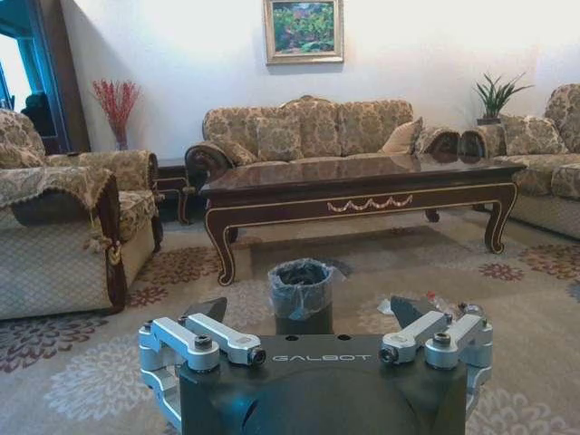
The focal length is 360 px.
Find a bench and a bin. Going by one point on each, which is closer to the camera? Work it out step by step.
Bench: at (362, 195), depth ≈ 183.2 cm
Bin: at (302, 296), depth ≈ 119.9 cm
Depths: 119.9 < 183.2
Answer: bin
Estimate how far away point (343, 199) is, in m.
1.824
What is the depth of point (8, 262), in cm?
147.0
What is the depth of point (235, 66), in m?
3.523
